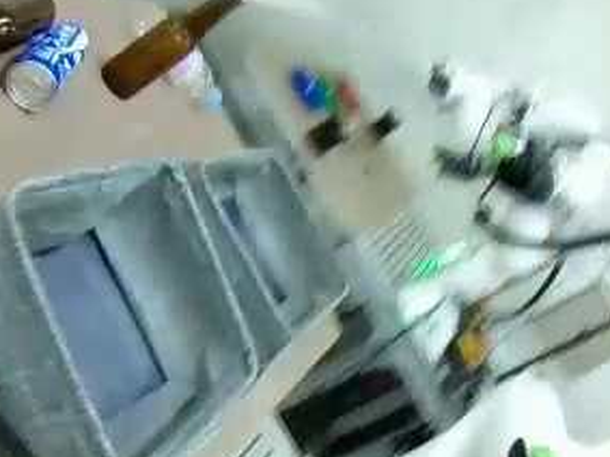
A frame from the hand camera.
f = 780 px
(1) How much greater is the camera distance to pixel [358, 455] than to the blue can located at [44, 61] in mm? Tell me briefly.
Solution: Close to 1580 mm.
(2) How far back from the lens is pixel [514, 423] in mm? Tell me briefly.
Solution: I'd estimate 949 mm.
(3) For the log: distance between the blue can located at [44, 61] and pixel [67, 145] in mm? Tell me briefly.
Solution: Approximately 88 mm.
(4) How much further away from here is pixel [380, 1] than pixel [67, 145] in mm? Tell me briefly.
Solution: My estimate is 3157 mm.
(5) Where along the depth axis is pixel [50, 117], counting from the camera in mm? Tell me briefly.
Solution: 748 mm, roughly.
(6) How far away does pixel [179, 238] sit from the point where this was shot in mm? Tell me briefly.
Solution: Its depth is about 735 mm.
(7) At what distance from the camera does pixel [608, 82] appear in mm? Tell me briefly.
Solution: Maybe 3622 mm.
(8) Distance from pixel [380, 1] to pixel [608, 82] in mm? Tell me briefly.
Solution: About 1226 mm apart.
